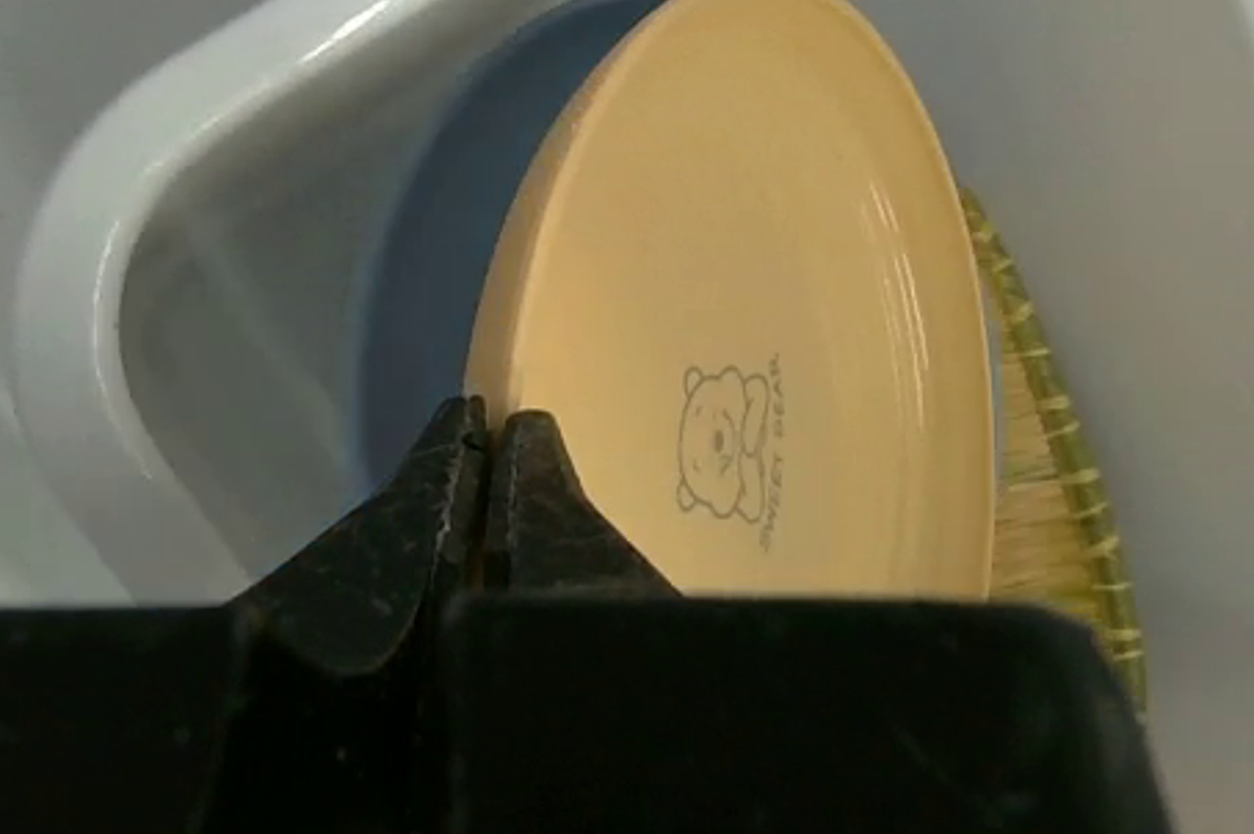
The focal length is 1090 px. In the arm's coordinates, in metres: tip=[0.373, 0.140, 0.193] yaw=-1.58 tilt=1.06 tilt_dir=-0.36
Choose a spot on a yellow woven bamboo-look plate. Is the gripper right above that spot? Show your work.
Yellow woven bamboo-look plate: at (1062, 559)
Where the gripper would land: (189, 409)
Gap right in the picture ≈ 0.256 m
Gap up in the picture ≈ -0.049 m
Picture right, in the arm's axes = (cos(yaw), sin(yaw)) = (cos(-1.58), sin(-1.58)) = (-0.009, -1.000)
Picture up, in the arm's axes = (-sin(yaw), cos(yaw)) = (1.000, -0.009)
Move = gap right × picture right + gap up × picture up = 0.256 × (-0.009, -1.000) + (-0.049) × (1.000, -0.009) = (-0.051, -0.256) m
Target = tip + move = (0.373, 0.140) + (-0.051, -0.256) = (0.322, -0.116) m
Distance to move = √((-0.051)² + (-0.256)²) = 0.261 m
Lined up (within 0.02 m)? 0.261 ≥ 0.02, so no
